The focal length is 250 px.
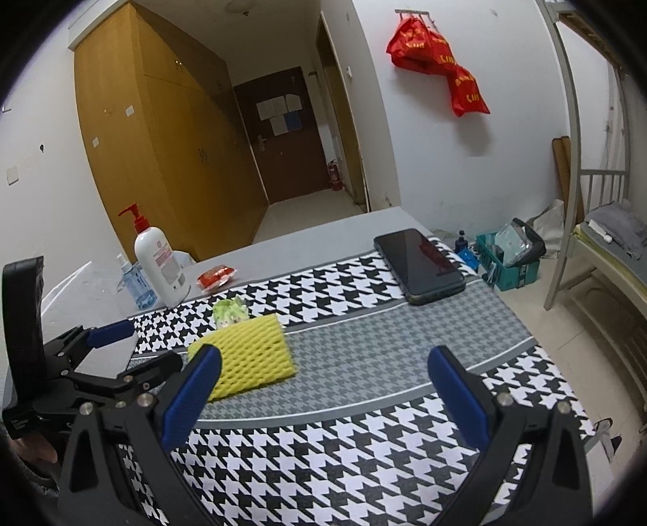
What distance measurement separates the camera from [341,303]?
30.0cm

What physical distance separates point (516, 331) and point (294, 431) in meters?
0.228

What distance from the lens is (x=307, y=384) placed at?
8.41 inches

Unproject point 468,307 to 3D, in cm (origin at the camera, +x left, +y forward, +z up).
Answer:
(-15.7, 23.7, -3.5)

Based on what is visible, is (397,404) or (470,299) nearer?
(397,404)

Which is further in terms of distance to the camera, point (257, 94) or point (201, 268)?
point (257, 94)

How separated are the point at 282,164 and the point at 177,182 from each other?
2.469m

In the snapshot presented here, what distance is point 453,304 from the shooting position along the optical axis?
24.7cm

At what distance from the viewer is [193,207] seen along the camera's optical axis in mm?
1501

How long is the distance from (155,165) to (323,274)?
1390 mm

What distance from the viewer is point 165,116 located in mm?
1151

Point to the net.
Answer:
[248, 356]

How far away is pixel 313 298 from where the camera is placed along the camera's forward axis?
32.0 cm

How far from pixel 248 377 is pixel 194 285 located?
0.302 metres

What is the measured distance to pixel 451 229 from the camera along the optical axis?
1350mm

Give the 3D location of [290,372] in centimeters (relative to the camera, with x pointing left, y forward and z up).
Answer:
(3.2, 22.1, -9.2)

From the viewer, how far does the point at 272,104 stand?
2.985 metres

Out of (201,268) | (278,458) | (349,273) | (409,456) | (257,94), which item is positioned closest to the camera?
(409,456)
